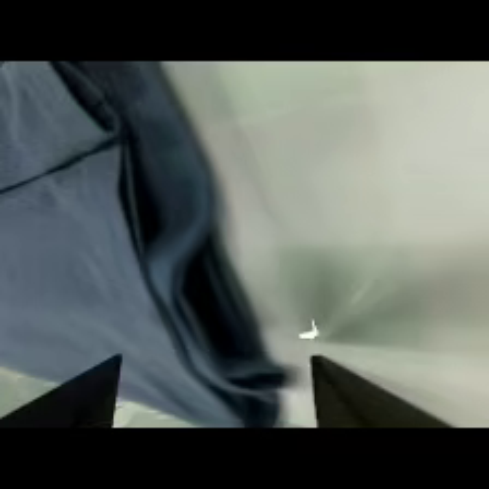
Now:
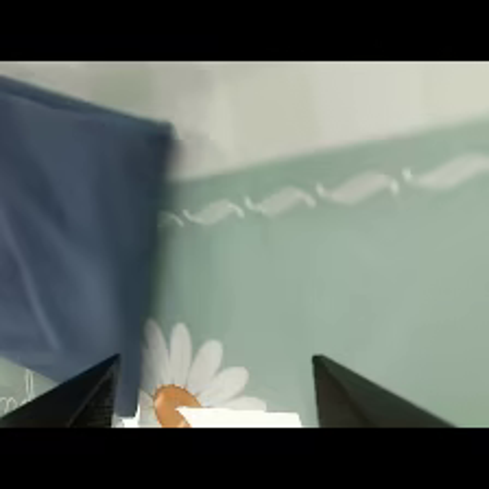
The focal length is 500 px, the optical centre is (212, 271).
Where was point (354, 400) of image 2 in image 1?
on the gripper
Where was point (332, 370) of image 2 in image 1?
on the gripper
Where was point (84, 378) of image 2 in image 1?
on the gripper
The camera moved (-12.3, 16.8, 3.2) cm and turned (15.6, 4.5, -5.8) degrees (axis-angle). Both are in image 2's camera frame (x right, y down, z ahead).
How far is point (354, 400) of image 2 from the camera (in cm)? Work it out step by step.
Match in image 1: it moves with the camera, so can't triangulate
Estimated depth ≈ 15.4 cm
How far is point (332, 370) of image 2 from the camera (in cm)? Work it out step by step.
Match in image 1: it moves with the camera, so can't triangulate
Estimated depth ≈ 17.7 cm
